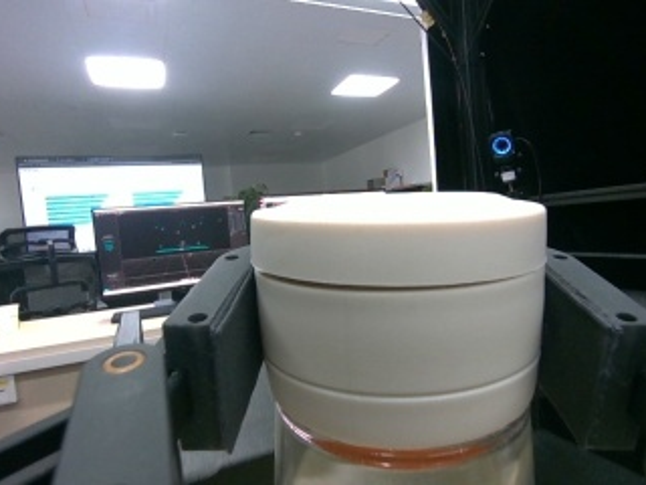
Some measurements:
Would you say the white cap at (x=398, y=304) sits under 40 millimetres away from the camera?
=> no
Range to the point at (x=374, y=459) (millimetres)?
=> ~70 millimetres
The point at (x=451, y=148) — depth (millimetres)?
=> ~1233 millimetres
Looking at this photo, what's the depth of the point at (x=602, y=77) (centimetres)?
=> ~95.6 centimetres
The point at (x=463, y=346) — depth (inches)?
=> ~2.6 inches
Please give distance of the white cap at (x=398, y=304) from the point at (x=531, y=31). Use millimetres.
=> ~1278 millimetres
